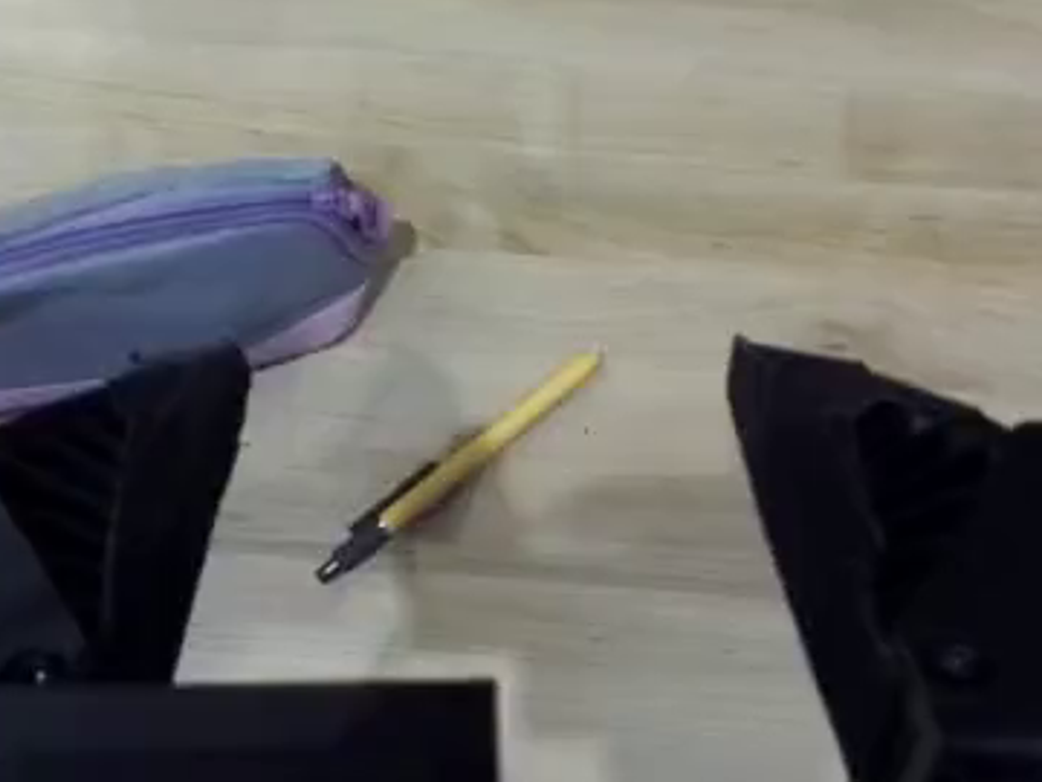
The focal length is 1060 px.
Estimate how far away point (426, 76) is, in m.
0.48
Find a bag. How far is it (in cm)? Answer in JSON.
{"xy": [169, 262], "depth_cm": 37.4}
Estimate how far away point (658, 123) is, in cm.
47.7
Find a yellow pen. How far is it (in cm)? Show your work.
Pixel: (441, 479)
Edge pixels: (315, 576), (597, 354)
Span in the image = sqrt((597 - 315)^2 + (576 - 354)^2) = 359 px
True span ≈ 14.7 cm
Depth = focal length * true span / span in the image = 1060 * 14.7 / 359 = 43.4 cm
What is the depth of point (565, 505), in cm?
43.8
